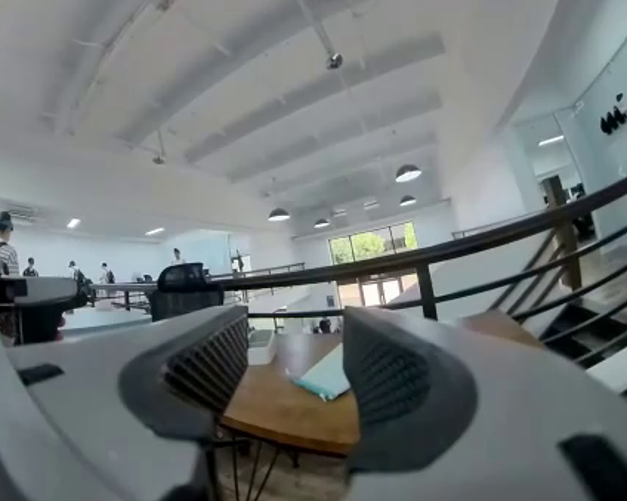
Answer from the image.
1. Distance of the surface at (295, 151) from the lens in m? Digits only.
4.92
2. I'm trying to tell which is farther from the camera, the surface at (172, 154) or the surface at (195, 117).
surface at (172, 154)
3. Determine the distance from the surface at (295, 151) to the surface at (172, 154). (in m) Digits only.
2.89
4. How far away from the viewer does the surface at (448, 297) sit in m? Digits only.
0.95
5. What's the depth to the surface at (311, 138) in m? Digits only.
4.67
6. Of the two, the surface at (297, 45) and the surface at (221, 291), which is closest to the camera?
surface at (221, 291)
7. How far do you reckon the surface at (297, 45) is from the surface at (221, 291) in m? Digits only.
3.07
